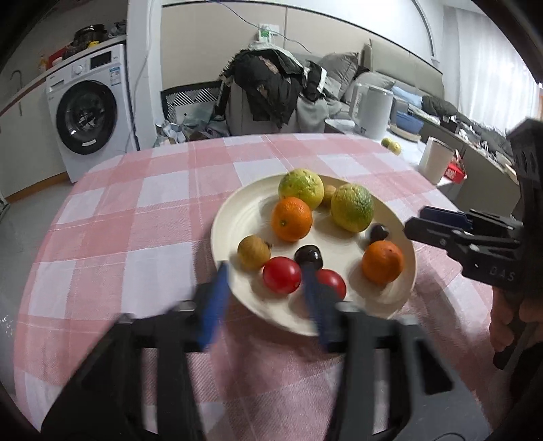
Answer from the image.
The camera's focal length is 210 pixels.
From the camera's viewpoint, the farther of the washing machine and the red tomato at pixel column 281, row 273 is the washing machine.
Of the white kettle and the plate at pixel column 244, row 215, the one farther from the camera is the white kettle.
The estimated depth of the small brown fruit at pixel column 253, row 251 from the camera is 16 cm.
